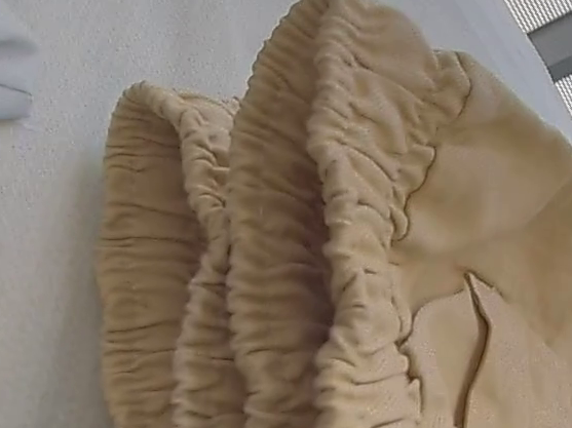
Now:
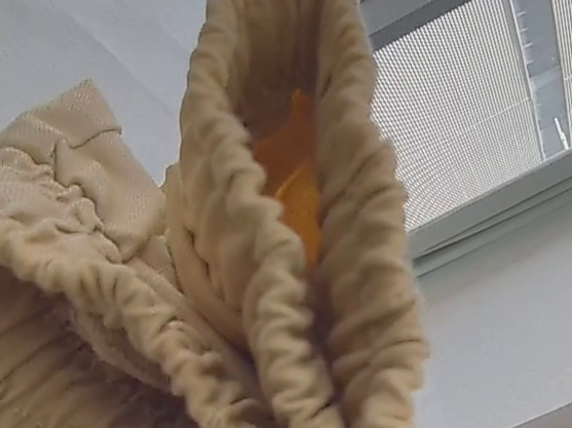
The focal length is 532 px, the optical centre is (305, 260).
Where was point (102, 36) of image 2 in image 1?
out of view
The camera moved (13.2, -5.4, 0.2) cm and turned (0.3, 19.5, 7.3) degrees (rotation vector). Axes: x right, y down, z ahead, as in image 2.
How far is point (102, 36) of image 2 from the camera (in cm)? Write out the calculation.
In image 1: out of view, so can't triangulate
Estimated depth: about 48.2 cm
